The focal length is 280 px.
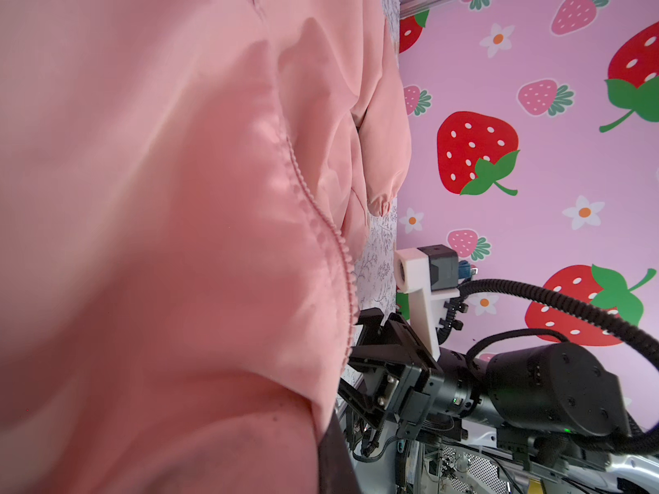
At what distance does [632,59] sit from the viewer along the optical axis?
550mm

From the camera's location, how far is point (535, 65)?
61.2 cm

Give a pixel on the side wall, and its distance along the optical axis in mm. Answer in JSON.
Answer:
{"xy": [574, 214], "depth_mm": 598}

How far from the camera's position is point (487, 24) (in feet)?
2.116

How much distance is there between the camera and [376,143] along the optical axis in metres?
0.361

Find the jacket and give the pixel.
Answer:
(147, 256)

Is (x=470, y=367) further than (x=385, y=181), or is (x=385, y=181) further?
(x=385, y=181)

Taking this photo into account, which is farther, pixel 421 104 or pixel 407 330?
pixel 421 104

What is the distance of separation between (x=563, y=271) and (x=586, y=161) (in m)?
0.211

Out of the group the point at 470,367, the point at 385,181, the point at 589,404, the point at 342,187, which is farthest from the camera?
the point at 385,181

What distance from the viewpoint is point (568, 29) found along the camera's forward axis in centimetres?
58.7

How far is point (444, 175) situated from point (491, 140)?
0.116m

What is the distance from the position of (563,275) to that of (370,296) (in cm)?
43.7

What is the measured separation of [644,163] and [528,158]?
17.7 centimetres

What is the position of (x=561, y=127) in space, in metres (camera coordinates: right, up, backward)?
(0.473, 0.227, -0.599)

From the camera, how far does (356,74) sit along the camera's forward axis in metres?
0.276

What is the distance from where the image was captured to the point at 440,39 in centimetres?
68.6

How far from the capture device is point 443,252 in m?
0.206

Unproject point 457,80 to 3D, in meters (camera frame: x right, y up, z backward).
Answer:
(0.297, 0.361, -0.676)
